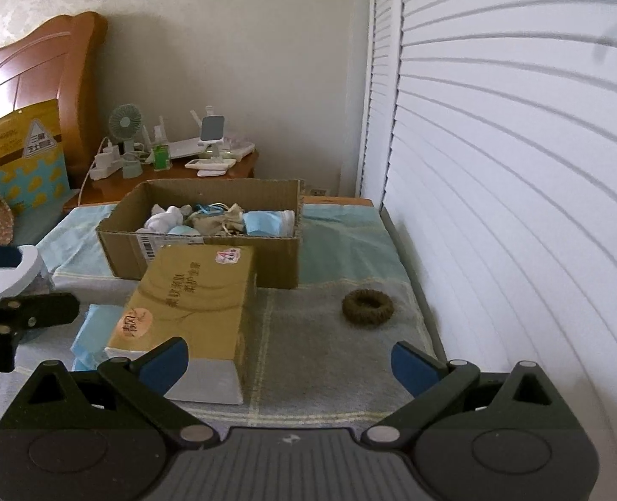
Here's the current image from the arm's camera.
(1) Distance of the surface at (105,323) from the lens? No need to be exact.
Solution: roughly 9 inches
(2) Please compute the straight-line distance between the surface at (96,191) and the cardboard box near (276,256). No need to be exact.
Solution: roughly 27 inches
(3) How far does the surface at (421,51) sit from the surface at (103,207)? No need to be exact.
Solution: roughly 22 inches
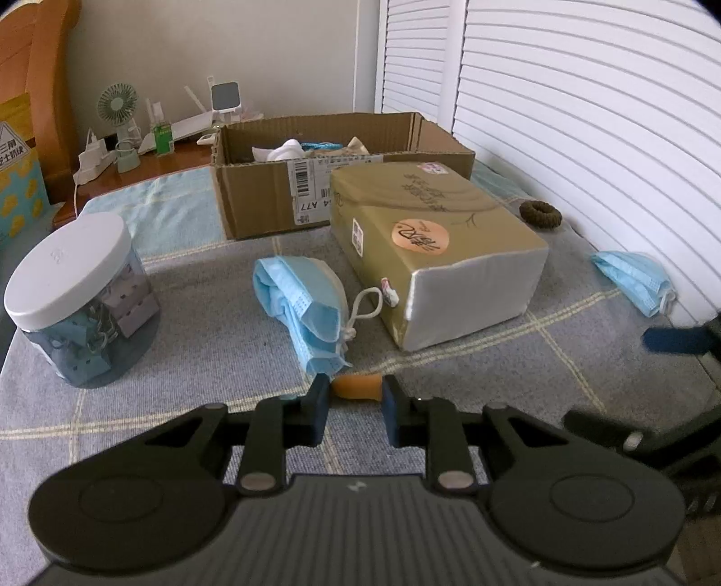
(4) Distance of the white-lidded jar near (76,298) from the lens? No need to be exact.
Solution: roughly 5 inches
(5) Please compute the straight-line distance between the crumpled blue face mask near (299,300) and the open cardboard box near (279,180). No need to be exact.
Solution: roughly 5 inches
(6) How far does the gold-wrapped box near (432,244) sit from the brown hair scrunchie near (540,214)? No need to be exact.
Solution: roughly 7 inches
